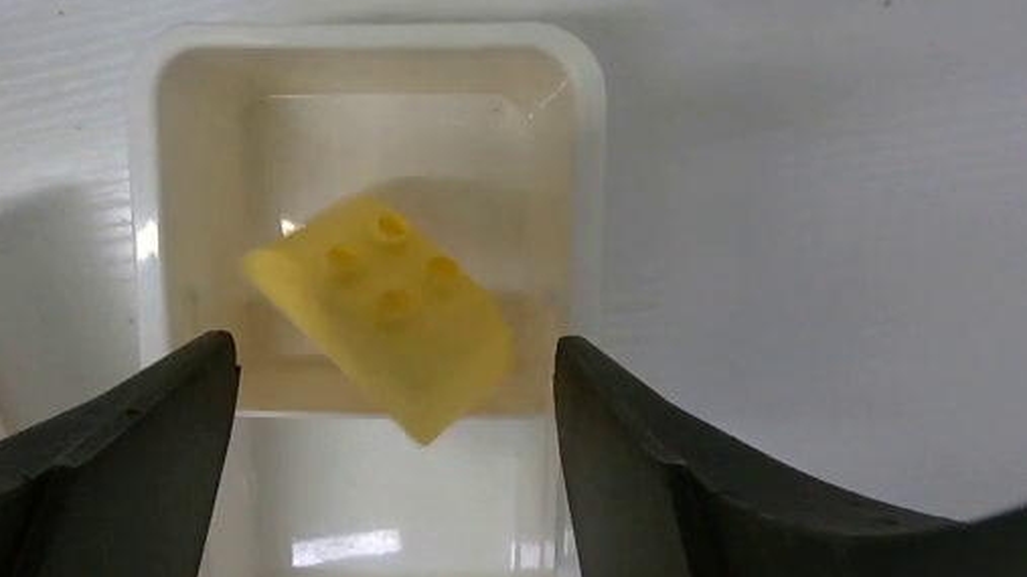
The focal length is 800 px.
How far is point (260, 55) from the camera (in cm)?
17.2
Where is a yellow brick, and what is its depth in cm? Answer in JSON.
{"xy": [381, 306], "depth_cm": 17.0}
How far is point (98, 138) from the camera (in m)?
0.225
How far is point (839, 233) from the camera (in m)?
0.225
